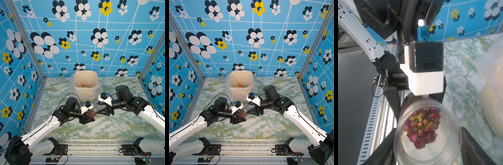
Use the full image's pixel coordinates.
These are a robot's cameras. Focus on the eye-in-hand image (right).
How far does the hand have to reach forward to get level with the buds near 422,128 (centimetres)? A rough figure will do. 2
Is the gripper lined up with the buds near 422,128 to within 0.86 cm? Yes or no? no
